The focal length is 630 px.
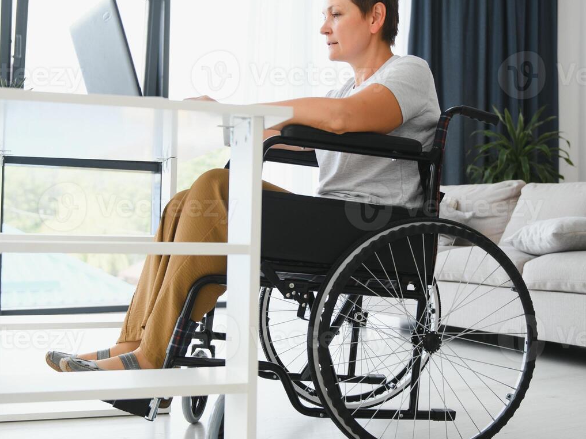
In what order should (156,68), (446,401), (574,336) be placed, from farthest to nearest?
(156,68)
(574,336)
(446,401)

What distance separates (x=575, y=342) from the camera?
2.34 metres

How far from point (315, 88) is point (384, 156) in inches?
109

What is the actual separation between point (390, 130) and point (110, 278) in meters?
2.77

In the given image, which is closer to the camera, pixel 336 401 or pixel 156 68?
pixel 336 401

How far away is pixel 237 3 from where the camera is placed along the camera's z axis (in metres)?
3.69

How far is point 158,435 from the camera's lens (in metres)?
1.45

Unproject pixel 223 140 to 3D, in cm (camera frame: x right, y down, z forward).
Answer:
(-13, -15, 118)

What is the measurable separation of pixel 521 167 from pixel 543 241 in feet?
5.53

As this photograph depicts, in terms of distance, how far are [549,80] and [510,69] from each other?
0.34 meters

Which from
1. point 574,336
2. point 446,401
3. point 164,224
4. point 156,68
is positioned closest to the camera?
point 164,224

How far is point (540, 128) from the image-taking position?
4.52 meters

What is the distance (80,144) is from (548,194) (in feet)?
8.47

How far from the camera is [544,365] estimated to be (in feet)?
8.12

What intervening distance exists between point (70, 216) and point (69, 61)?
87 centimetres

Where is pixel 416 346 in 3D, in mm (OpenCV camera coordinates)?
(239, 245, 1235)

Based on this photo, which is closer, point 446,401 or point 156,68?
point 446,401

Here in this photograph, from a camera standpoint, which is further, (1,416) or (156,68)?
(156,68)

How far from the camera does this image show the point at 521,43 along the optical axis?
4451 millimetres

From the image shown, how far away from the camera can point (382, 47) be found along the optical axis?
5.19ft

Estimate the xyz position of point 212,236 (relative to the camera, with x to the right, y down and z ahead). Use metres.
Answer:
(-0.15, 0.03, 1.19)

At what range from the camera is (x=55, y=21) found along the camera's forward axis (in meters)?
3.34

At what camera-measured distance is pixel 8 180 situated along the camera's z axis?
3303mm
